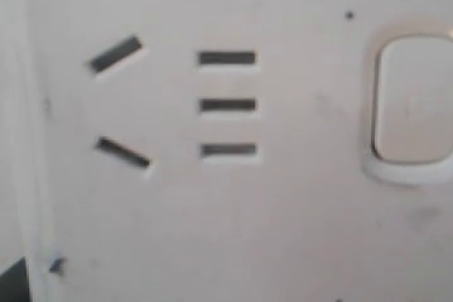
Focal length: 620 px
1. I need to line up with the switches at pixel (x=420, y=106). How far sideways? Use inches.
0.6 in right
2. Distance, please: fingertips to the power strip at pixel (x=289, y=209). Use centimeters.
5.7 cm
